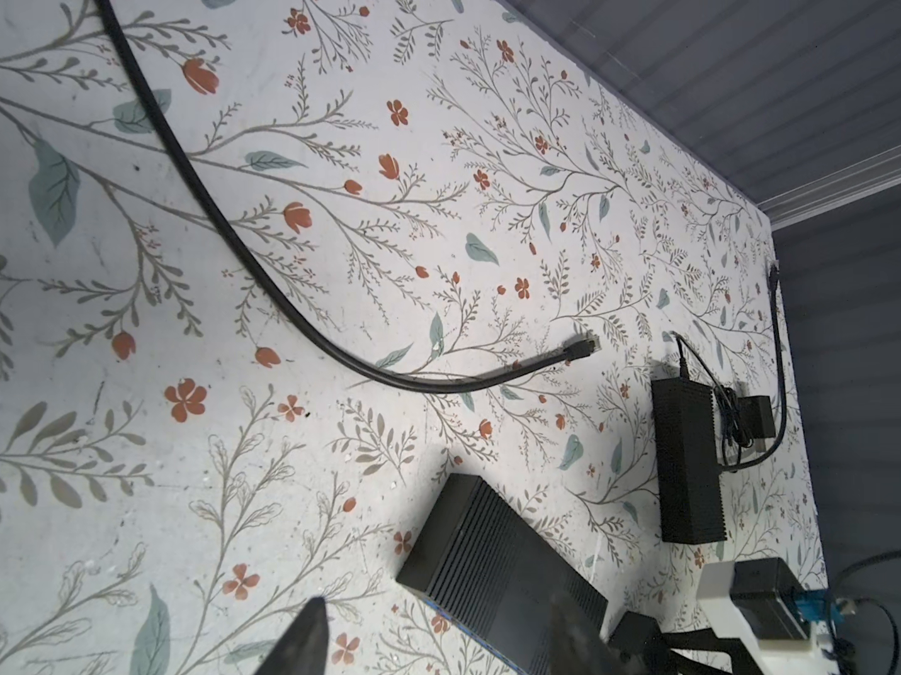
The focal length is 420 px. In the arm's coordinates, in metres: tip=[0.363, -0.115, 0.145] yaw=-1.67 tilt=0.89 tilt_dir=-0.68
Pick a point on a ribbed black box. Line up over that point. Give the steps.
Ribbed black box: at (485, 570)
Spot straight below the gripper: (277, 553)
Gap right in the image ≈ 0.106 m
Gap up in the image ≈ -0.014 m
Image right, in the arm's axes = (cos(yaw), sin(yaw)) = (cos(-1.67), sin(-1.67)) = (-0.099, -0.995)
Image up, in the arm's axes = (-sin(yaw), cos(yaw)) = (0.995, -0.099)
Move = gap right · image right + gap up · image up = 0.106 · (-0.099, -0.995) + (-0.014) · (0.995, -0.099) = (-0.024, -0.104) m
Goal = tip + move = (0.363, -0.115) + (-0.024, -0.104) = (0.339, -0.219) m
Length of the move = √((-0.024)² + (-0.104)²) = 0.107 m
Already lined up (within 0.02 m)? 0.107 ≥ 0.02, so no
